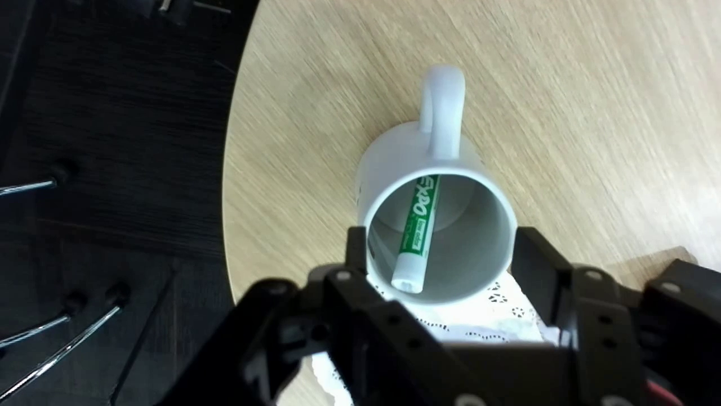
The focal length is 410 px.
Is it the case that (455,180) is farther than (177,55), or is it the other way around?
(177,55)

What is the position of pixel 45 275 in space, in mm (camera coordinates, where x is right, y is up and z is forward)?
(-956, -213, 1243)

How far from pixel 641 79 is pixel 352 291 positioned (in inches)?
11.44

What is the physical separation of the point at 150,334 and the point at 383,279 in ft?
4.402

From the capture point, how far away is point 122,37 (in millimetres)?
990

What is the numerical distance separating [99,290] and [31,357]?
390mm

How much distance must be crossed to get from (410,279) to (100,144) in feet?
3.722

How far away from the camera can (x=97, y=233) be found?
1.186 meters

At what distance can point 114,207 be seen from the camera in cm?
115.5

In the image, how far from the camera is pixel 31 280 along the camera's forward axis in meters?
1.252

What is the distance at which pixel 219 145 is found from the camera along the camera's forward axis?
1.085m

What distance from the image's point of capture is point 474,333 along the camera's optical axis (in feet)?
1.186

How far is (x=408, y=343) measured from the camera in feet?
0.286

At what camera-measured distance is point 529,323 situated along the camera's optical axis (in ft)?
1.152

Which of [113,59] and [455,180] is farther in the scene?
[113,59]

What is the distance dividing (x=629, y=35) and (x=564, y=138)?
0.256 ft

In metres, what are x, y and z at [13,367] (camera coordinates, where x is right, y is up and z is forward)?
(-1.172, -0.547, 1.385)

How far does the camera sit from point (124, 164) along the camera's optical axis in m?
1.108

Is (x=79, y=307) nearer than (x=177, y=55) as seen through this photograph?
No

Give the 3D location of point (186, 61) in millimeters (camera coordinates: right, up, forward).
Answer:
(-432, 348, 1006)

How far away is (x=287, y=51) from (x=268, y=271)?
0.179 m

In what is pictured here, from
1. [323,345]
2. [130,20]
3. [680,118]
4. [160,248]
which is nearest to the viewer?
[323,345]

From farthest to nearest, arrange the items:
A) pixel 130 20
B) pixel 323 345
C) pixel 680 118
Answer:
pixel 130 20 > pixel 680 118 > pixel 323 345
